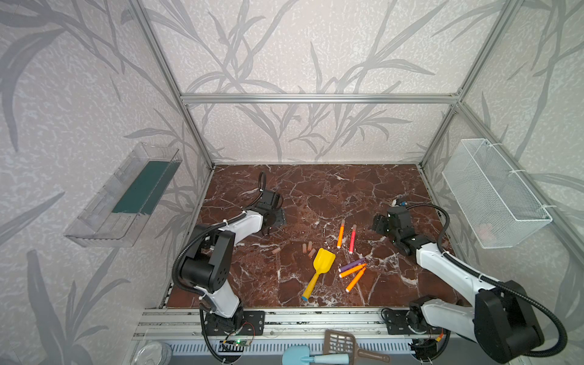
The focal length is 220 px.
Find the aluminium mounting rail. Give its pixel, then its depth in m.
(278, 322), 0.768 m
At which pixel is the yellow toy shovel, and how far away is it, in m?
(324, 261), 0.882 m
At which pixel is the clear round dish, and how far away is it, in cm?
(151, 349), 66.1 cm
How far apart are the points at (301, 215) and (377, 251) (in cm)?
35.8
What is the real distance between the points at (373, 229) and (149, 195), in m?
0.732
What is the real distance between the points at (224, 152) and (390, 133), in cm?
88.4
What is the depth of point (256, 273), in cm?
86.1
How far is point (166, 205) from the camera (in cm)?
91.0
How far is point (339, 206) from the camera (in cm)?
106.4
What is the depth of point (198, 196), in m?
1.156
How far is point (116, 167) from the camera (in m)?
0.671
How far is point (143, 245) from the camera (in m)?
0.782
